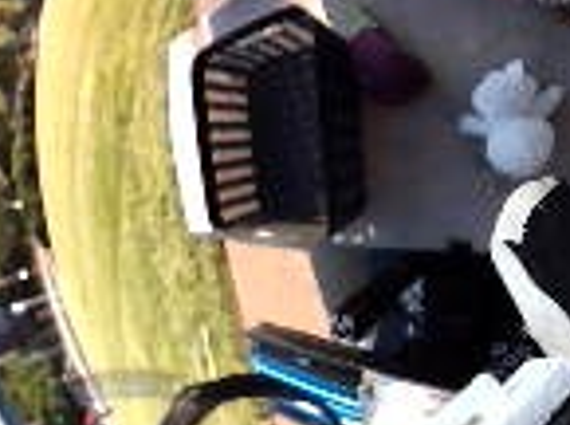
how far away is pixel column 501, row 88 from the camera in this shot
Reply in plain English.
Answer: Maybe 28.4 centimeters.
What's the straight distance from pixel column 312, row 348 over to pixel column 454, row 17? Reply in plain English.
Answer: About 54.4 centimeters apart.
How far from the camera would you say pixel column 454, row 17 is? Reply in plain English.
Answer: 35.3 centimeters from the camera.
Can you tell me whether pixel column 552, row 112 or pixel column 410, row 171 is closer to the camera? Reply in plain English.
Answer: Pixel column 552, row 112, by the look of it.
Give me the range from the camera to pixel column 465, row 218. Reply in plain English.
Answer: It's roughly 40.2 centimeters from the lens.
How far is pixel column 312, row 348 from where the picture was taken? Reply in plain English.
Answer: Looks like 42.1 centimeters.
